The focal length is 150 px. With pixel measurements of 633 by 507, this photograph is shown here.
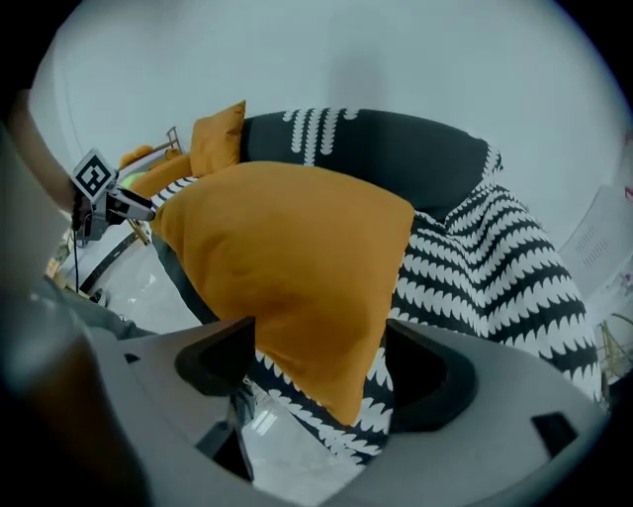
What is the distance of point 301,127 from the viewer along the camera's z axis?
1.534 feet

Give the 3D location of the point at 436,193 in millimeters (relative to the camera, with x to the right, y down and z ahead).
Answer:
(346, -169, 363)

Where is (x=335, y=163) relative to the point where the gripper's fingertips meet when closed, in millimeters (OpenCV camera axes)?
(63, -352, 368)

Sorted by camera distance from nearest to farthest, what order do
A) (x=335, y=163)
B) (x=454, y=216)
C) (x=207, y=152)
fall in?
(x=454, y=216) < (x=335, y=163) < (x=207, y=152)

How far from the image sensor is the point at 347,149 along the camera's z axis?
43.5cm

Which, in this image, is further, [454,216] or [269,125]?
[269,125]

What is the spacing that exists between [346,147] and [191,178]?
2.959ft

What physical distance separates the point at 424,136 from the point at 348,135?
9.17 inches

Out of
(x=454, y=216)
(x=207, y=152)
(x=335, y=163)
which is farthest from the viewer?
(x=207, y=152)

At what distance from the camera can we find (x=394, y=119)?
0.335 meters

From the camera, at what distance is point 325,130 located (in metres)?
0.435

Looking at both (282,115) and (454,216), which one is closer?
(454,216)

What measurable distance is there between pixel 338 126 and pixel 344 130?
0.026 m

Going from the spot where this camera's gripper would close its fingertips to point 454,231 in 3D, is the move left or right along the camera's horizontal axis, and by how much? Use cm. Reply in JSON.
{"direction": "right", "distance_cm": 41.3}

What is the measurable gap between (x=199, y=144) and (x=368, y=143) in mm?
823

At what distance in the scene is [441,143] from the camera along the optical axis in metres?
0.300

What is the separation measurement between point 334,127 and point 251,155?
0.436 metres

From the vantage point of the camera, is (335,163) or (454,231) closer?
(454,231)

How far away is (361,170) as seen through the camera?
0.446 metres

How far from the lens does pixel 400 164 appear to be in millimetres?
384

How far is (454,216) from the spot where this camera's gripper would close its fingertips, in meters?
0.502

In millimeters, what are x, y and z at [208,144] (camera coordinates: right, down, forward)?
(-533, -512, 534)

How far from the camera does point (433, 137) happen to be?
0.998 ft

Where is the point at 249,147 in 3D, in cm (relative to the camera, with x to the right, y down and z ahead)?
(-33.9, -50.6, 61.1)

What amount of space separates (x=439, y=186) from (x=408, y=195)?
0.096m

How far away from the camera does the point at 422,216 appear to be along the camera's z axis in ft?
1.269
